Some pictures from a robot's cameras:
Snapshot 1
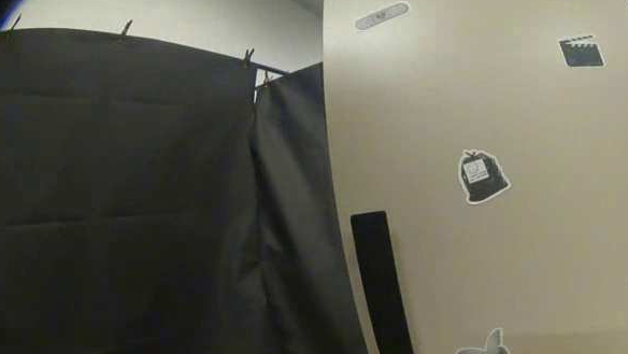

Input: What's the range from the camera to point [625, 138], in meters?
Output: 0.202 meters.
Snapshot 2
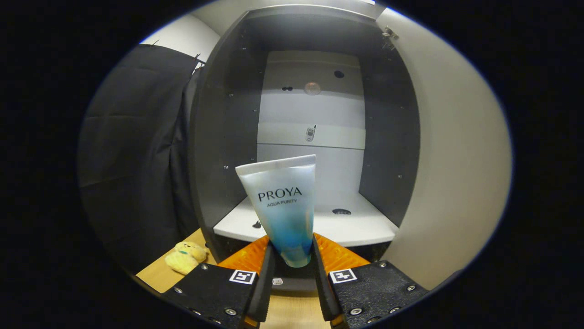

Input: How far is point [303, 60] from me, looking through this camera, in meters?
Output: 0.411 meters.
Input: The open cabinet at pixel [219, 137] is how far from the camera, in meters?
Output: 0.233 meters.
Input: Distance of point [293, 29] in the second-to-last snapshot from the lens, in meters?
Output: 1.958 meters.
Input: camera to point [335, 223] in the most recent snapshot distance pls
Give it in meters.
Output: 0.272 meters.
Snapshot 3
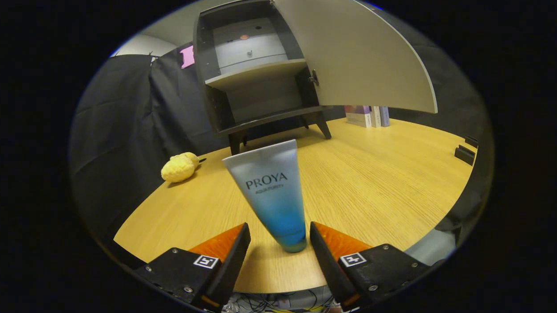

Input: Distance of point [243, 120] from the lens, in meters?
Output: 0.610 meters.
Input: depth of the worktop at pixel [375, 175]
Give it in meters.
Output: 0.219 meters.
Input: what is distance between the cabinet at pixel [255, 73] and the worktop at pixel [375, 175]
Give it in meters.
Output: 0.460 meters.
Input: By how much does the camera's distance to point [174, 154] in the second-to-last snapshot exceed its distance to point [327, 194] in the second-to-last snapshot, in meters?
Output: 0.190 meters.
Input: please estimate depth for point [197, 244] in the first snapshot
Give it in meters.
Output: 0.998 meters.
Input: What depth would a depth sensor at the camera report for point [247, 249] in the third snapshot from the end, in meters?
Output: 1.085 meters.
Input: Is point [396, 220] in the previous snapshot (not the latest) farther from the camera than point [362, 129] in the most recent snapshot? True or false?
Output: False.
